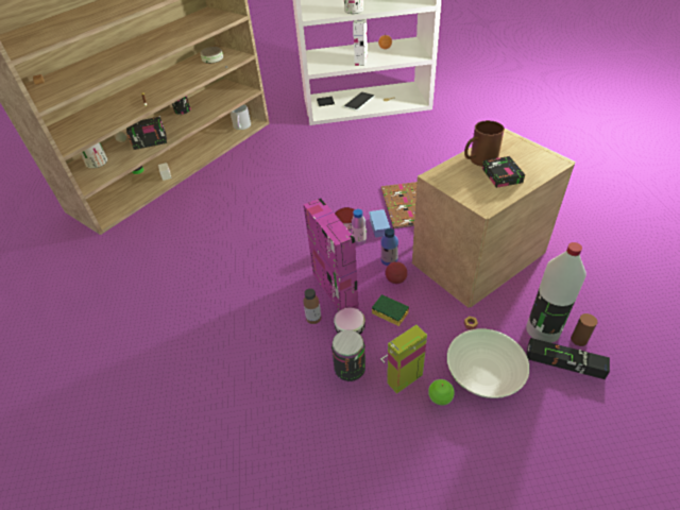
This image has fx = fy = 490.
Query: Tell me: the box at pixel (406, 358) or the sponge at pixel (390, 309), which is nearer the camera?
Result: box
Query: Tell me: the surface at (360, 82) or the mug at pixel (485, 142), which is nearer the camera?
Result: mug at pixel (485, 142)
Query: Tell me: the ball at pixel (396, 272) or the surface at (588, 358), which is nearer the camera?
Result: surface at (588, 358)
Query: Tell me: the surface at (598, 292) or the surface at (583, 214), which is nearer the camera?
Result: surface at (598, 292)
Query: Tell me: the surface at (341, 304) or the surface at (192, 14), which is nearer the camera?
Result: surface at (341, 304)
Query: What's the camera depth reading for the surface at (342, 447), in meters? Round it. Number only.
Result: 1.1
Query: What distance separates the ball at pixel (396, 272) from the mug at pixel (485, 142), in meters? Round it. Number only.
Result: 0.4
